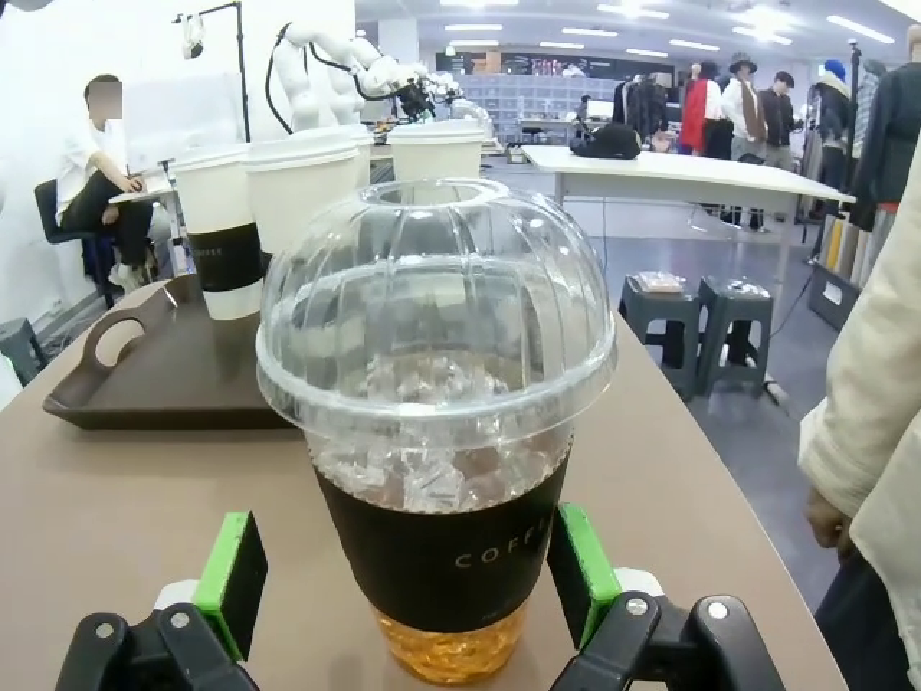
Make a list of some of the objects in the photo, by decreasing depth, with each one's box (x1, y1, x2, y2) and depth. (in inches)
white table: [517, 118, 574, 137]; 213.9 in
clothed mannequin: [681, 60, 722, 155]; 165.5 in
clothed mannequin: [721, 52, 767, 230]; 150.3 in
clothed mannequin: [816, 59, 850, 189]; 104.1 in
black chair: [35, 180, 114, 308]; 103.6 in
gray plastic stool: [697, 276, 773, 396]; 79.0 in
gray plastic stool: [619, 276, 699, 400]; 74.7 in
white table: [109, 181, 189, 276]; 73.3 in
gray plastic stool: [0, 318, 47, 386]; 72.1 in
black cap: [570, 122, 642, 160]; 63.0 in
white table: [522, 145, 855, 318]; 59.6 in
white paper cup: [171, 145, 263, 321]; 16.5 in
white paper cup: [387, 121, 484, 181]; 16.3 in
brown serving tray: [43, 275, 289, 430]; 15.9 in
white paper cup: [243, 127, 358, 255]; 13.3 in
clear plastic cup: [256, 180, 616, 684]; 4.0 in

